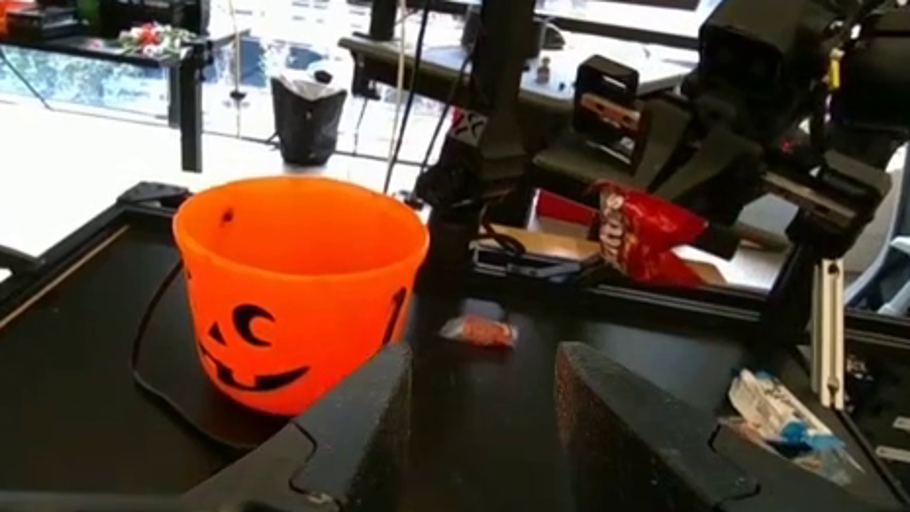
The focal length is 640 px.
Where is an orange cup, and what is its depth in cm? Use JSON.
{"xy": [304, 248], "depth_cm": 53.9}
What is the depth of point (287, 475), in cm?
6.3
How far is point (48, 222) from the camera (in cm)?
242.3
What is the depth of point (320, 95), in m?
3.09
